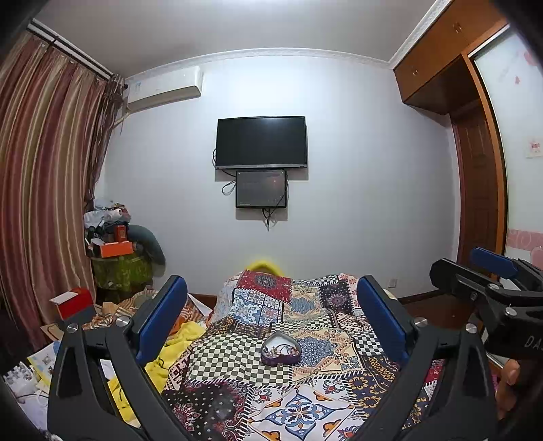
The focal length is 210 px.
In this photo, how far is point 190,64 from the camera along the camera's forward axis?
1.586 m

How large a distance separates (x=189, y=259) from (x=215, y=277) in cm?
27.6

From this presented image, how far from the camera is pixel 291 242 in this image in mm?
1677

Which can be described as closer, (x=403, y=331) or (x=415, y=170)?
(x=403, y=331)

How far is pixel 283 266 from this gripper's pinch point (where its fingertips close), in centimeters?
160.3

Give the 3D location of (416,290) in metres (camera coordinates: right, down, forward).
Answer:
(1.489, 0.739, 1.680)

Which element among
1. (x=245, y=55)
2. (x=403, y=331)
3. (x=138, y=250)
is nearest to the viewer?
(x=403, y=331)

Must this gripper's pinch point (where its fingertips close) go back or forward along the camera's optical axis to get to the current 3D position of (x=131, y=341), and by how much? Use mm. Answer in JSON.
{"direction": "back", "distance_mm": 66}

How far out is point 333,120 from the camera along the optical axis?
1610 millimetres

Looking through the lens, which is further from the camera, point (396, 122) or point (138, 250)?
point (396, 122)

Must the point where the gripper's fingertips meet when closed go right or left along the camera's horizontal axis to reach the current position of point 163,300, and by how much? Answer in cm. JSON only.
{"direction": "left", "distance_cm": 5.7}

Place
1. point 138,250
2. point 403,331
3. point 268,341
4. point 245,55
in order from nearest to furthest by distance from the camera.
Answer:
point 403,331 → point 268,341 → point 138,250 → point 245,55

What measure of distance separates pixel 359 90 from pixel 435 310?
226.6cm

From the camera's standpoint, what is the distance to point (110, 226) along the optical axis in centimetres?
127.6

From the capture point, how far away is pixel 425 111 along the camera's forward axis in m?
1.575

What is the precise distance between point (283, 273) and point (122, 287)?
1.335m

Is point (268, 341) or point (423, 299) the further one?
point (423, 299)

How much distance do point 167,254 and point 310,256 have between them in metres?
1.261

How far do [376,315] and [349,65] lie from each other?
2.283 meters

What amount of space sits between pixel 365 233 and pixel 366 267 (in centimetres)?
30.1

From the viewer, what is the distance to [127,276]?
1285mm

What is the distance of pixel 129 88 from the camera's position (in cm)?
156.4

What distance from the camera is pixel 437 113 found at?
1.567 m

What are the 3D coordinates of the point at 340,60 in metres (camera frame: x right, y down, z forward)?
(0.694, -1.594, 1.573)

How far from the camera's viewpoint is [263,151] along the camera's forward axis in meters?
1.571

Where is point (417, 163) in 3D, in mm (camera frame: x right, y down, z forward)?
(1405, -529, 1603)

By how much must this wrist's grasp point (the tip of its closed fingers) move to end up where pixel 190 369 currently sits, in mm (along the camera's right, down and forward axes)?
(-196, 329, 245)
